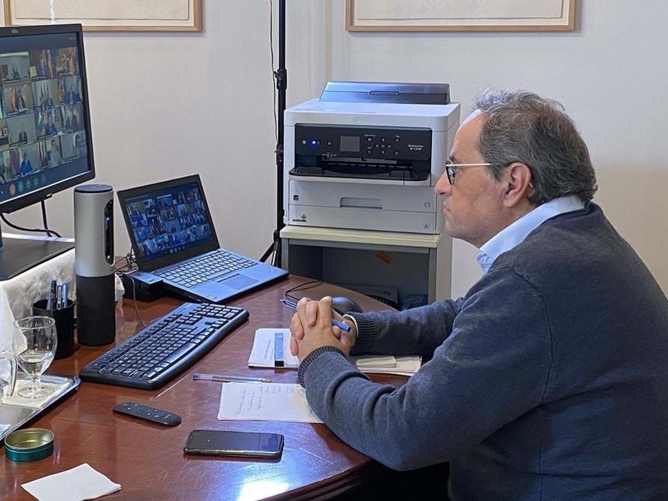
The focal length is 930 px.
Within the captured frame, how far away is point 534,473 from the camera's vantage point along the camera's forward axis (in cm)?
141

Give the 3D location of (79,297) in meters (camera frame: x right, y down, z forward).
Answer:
(-0.50, 0.09, 1.82)

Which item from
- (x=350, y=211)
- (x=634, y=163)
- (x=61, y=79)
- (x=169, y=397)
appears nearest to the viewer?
(x=169, y=397)

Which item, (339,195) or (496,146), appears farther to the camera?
(339,195)

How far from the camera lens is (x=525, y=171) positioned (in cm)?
152

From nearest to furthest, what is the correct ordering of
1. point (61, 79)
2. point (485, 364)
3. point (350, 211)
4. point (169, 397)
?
point (485, 364) → point (169, 397) → point (61, 79) → point (350, 211)

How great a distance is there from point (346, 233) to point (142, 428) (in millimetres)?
1367

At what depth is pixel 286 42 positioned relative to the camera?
3670 mm

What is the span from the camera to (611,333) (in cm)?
137

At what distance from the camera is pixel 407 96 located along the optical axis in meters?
2.94

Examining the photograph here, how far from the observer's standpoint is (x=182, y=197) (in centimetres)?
241

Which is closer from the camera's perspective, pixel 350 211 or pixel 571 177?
pixel 571 177

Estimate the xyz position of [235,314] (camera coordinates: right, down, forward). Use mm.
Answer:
(-211, 137, 2000)

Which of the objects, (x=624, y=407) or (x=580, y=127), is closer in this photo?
(x=624, y=407)

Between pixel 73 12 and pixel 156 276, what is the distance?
6.69ft

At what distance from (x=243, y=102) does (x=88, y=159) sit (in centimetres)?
161

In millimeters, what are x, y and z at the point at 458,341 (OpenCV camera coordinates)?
(182, 133, 1376)

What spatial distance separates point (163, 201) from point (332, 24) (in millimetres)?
1536

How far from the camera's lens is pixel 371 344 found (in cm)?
181

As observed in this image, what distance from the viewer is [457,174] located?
5.35 ft

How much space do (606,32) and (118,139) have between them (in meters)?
1.98

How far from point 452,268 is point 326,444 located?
236 cm

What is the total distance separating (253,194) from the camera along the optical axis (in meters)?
3.84
